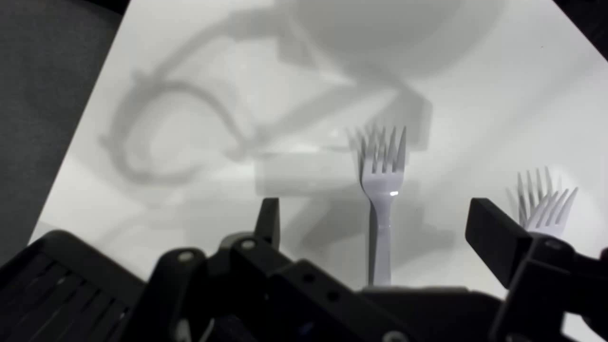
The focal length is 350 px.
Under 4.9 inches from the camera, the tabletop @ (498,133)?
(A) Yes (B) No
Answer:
B
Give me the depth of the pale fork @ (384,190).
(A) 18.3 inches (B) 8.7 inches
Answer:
B
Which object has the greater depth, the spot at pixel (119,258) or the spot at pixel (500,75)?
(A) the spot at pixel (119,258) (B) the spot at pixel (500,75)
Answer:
A
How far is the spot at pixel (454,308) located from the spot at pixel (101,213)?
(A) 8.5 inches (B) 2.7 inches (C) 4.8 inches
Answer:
A
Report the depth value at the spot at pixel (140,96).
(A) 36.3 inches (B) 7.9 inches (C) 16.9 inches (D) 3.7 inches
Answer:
B
